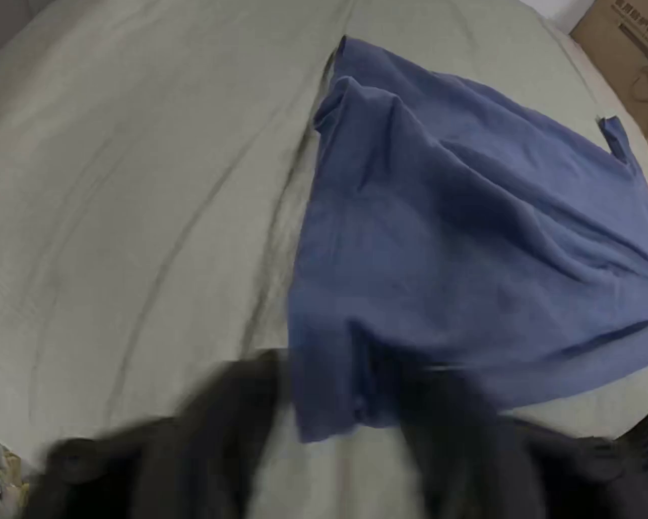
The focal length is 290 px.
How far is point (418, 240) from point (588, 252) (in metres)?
0.173

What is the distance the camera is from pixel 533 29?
1.335 feet

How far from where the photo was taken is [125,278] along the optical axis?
0.126m

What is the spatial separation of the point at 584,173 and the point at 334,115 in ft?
0.896

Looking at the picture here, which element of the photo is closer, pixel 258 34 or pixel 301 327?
pixel 301 327

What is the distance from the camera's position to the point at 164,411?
0.111 m

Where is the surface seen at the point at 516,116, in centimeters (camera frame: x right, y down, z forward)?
(18.1, -13.1, 20.7)

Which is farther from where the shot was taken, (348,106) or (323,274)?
(348,106)

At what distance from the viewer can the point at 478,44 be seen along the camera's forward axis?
0.268 metres

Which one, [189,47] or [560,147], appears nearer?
[189,47]

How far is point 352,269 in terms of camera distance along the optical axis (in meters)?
0.150

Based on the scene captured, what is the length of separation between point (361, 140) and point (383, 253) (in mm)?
72

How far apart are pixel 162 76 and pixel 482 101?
0.268 meters

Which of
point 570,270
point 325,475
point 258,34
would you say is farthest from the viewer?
point 258,34

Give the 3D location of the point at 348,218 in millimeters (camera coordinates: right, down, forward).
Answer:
(14, -23, 158)

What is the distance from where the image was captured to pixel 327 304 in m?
0.140

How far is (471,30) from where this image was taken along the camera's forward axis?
0.283 m

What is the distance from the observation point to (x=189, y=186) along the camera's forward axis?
0.479ft

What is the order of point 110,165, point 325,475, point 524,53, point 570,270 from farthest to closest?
1. point 524,53
2. point 570,270
3. point 110,165
4. point 325,475

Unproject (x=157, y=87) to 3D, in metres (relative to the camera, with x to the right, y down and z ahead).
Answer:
(-0.126, -0.125, 0.164)

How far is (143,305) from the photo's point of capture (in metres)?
0.125

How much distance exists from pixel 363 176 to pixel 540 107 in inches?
11.23

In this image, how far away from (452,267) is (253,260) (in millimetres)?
114
